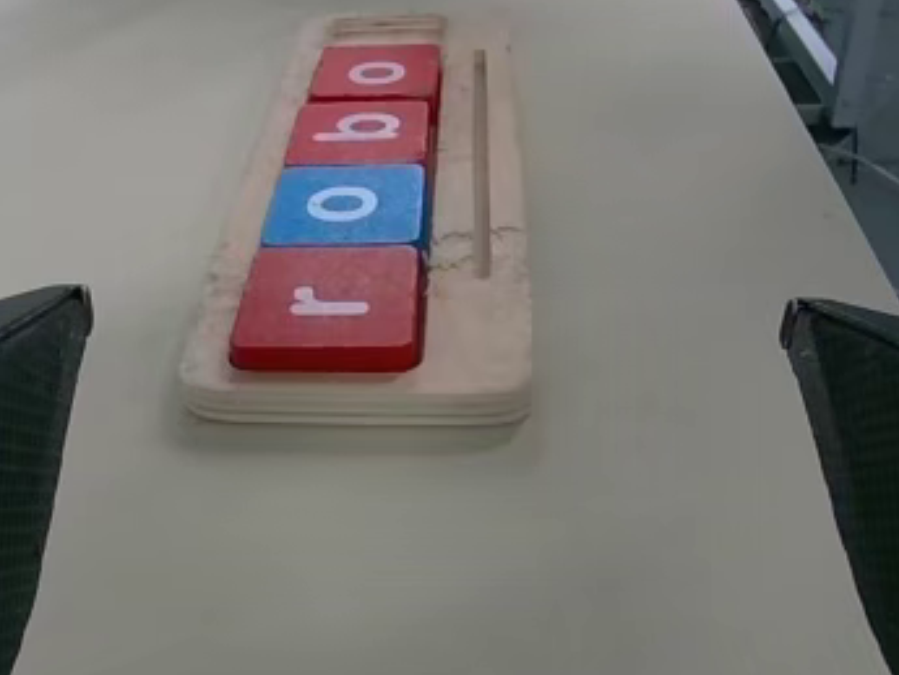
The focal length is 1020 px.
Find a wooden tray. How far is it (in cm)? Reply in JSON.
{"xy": [472, 381], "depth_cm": 16.0}
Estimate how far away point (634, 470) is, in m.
0.15
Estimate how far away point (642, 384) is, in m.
0.17
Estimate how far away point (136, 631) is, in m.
0.13
